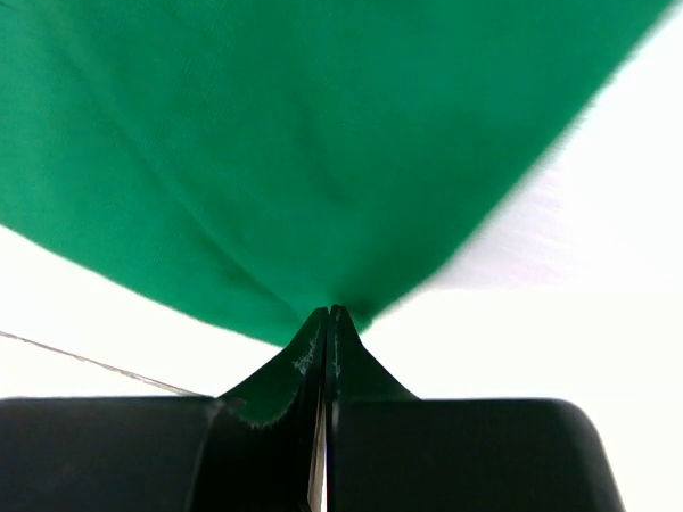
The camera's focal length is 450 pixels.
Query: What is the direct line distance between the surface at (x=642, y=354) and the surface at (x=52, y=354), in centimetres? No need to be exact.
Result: 30
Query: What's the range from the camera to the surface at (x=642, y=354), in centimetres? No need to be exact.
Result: 15
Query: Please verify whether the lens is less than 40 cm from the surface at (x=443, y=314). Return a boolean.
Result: True
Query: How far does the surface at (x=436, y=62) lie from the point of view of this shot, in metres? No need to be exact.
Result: 0.10
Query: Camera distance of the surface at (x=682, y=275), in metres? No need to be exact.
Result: 0.13
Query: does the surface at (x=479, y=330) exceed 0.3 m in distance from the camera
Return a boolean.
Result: False
